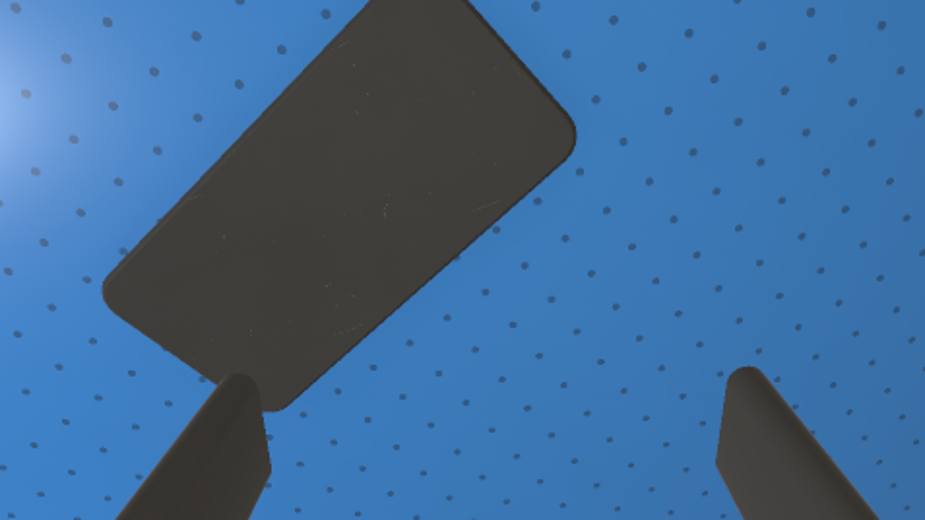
- How far off is the phone at [346, 193] from the hand's fingertips? Tell me briefly.
- The fingertips are 4.0 inches from the phone at [346, 193].
- What direction, left or right, puts the gripper in line with the spot at [373, 66]? Tell me briefly.
- Left.
- Move the end effector until it points at the spot at [507, 14] — how far in each direction, sideways and vertical? Tell me briefly.
- Approximately 0.2 inches right and 2.7 inches up.
